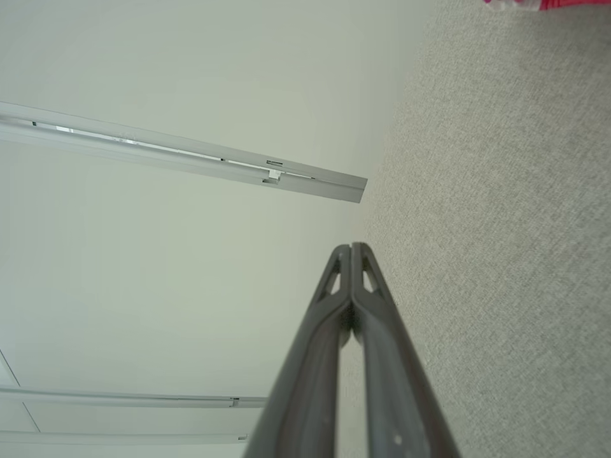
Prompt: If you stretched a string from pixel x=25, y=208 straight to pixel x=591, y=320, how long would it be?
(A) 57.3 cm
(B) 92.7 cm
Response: B

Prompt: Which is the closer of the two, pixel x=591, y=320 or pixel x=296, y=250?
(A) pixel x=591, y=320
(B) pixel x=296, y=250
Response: A

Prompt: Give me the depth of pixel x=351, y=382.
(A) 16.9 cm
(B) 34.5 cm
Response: B

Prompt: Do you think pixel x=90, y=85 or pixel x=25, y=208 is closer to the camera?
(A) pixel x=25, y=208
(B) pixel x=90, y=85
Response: B

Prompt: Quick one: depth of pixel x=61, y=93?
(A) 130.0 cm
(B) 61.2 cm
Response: B

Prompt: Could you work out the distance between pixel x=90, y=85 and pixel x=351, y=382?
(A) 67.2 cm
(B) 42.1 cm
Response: A

